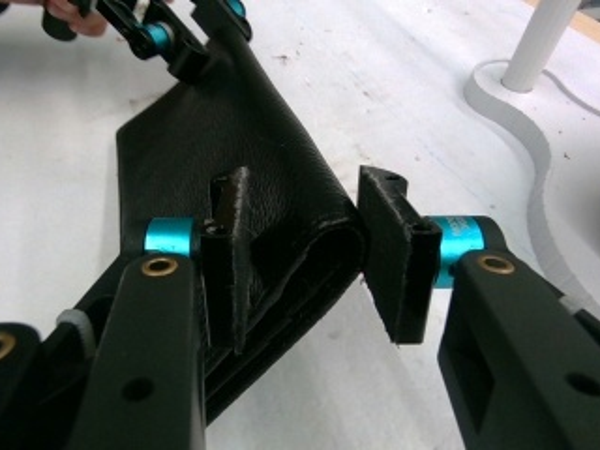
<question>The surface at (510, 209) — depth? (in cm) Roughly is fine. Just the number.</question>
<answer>22</answer>
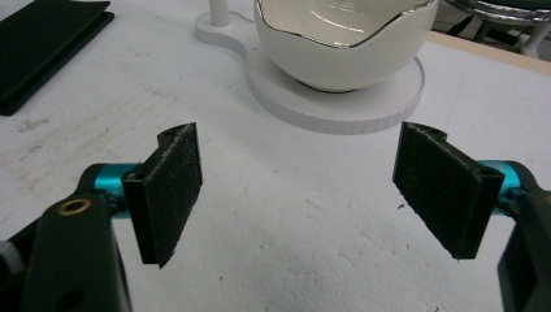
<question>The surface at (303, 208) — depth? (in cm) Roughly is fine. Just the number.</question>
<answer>18</answer>
